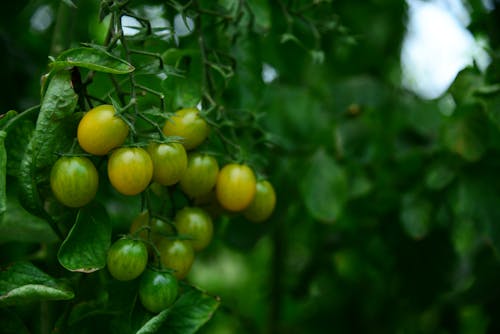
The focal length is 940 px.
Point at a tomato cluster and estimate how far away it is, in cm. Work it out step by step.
Position in the image: (160, 173)
Edge pixels: (78, 135), (212, 235)
Size in the image = √((212 - 78)² + (235 - 135)²) = 167 px
Physical size ≈ 10.3 cm
Depth = focal length × physical size / size in the image = 940 × 10.3 / 167 = 58.0 cm
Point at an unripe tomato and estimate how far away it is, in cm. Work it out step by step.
Position in the image: (101, 130)
Edge pixels: (82, 147), (118, 116)
Size in the image = √((118 - 82)² + (147 - 116)²) = 48 px
Physical size ≈ 2.8 cm
Depth = focal length × physical size / size in the image = 940 × 2.8 / 48 = 54.8 cm
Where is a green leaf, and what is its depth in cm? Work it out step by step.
Position in the image: (48, 139)
Edge pixels: (26, 208), (69, 73)
Size in the image = √((69 - 26)² + (208 - 73)²) = 142 px
Physical size ≈ 8.3 cm
Depth = focal length × physical size / size in the image = 940 × 8.3 / 142 = 54.9 cm
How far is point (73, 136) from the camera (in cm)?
57.5
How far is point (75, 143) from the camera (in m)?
0.568
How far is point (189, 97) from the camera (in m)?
0.652
